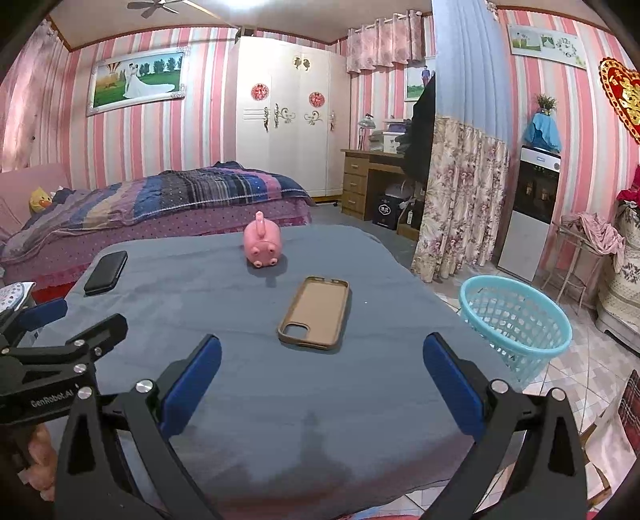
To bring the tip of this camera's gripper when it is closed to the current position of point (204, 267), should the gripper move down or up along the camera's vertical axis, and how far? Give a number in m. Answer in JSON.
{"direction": "up", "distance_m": 0.027}

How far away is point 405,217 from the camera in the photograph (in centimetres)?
220.1

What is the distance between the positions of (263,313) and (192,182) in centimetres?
122.3

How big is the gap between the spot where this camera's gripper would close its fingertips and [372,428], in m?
0.14

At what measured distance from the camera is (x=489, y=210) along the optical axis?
1.35 m

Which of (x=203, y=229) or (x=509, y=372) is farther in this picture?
(x=203, y=229)

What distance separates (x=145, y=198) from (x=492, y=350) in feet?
4.87

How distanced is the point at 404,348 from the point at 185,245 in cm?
49.8

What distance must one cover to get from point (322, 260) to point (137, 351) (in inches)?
14.31

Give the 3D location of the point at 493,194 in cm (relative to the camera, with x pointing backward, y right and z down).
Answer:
(-132.3, 117.1, -46.1)

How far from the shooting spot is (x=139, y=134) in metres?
2.07

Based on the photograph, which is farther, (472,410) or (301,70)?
(301,70)

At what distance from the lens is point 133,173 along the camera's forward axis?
222.0 cm

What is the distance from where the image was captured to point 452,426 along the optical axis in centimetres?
17.7

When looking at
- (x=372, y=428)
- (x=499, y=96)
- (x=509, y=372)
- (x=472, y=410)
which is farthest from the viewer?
(x=499, y=96)

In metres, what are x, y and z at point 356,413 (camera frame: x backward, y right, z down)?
(-0.203, 0.034, 0.144)

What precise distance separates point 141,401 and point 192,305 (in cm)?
31.4

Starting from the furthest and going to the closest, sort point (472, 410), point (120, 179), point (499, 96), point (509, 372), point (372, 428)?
point (120, 179)
point (499, 96)
point (509, 372)
point (372, 428)
point (472, 410)

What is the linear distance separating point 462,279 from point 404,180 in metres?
1.21

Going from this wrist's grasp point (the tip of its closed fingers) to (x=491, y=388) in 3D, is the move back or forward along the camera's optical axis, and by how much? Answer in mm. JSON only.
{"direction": "back", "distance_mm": 67}

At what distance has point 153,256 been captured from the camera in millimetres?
463

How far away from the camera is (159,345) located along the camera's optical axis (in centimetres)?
25.4

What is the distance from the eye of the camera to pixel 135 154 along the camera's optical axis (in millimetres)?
2138

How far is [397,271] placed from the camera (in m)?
0.46

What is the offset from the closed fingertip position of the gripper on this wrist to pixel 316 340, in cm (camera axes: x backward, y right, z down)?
(-16.2, -0.6, 5.8)

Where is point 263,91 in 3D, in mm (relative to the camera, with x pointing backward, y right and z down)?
(-2229, -640, -1929)

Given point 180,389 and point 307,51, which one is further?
point 307,51
